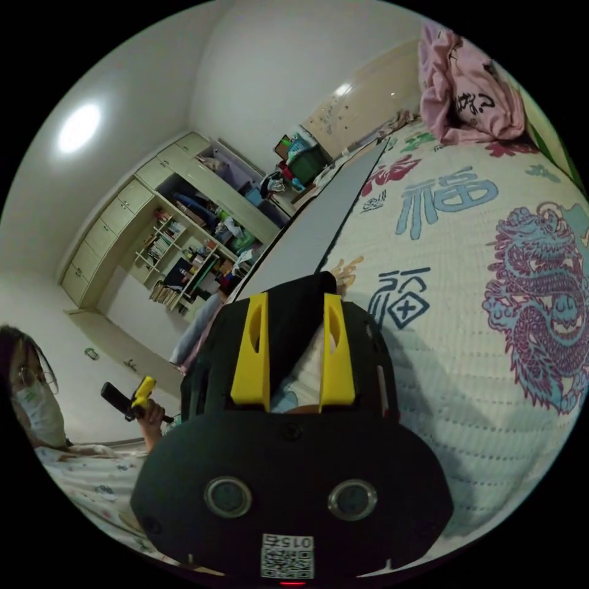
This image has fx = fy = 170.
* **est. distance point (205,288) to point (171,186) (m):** 2.32
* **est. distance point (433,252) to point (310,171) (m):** 2.46
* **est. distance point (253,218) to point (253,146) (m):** 1.44
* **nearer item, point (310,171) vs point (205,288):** point (310,171)
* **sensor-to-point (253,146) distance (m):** 2.42
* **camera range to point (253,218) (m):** 3.21
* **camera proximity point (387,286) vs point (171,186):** point (387,286)
